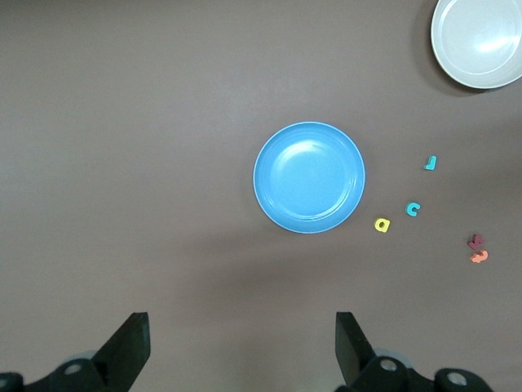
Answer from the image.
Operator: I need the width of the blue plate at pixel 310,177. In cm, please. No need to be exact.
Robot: 20cm or so.
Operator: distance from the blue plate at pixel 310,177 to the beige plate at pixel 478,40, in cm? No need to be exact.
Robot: 37cm
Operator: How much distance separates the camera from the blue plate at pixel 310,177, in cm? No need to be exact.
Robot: Roughly 57cm from the viewpoint.
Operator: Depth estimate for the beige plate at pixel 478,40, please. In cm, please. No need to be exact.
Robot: It's about 54cm away.
